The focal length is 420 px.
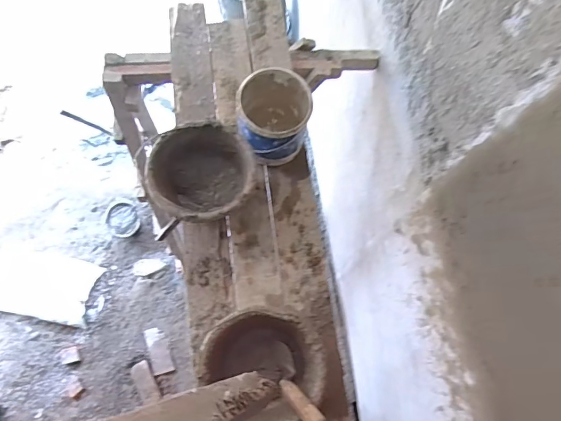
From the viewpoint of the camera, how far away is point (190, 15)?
1.292 metres

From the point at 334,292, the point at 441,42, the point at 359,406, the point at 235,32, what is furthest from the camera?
the point at 334,292

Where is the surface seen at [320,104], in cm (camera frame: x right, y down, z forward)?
(26.8, -71.2, 284.9)

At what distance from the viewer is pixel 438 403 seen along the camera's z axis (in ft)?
4.082

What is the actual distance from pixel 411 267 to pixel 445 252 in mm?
292

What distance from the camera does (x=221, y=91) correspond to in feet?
4.051

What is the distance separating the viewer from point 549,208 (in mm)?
649

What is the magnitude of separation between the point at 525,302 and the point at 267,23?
3.333ft

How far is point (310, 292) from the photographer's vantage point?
1065 millimetres

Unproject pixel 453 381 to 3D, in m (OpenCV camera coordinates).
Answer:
(0.460, 0.455, 1.133)

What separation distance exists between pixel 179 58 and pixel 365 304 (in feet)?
4.605

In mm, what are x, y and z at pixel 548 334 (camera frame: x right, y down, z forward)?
(447, 208, 710)

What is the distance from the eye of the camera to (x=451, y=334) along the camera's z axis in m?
1.106

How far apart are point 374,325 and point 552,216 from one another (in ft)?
4.718

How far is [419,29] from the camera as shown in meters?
1.087

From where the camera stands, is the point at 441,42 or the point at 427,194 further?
the point at 427,194

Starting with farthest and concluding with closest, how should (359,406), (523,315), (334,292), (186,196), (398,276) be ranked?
(334,292), (359,406), (398,276), (186,196), (523,315)

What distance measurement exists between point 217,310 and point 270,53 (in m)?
0.753

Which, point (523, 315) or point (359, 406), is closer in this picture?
point (523, 315)

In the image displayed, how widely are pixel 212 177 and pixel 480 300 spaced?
702 millimetres

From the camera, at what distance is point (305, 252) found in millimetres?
1096

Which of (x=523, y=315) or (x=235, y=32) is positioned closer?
(x=523, y=315)

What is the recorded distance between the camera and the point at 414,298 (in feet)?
4.366
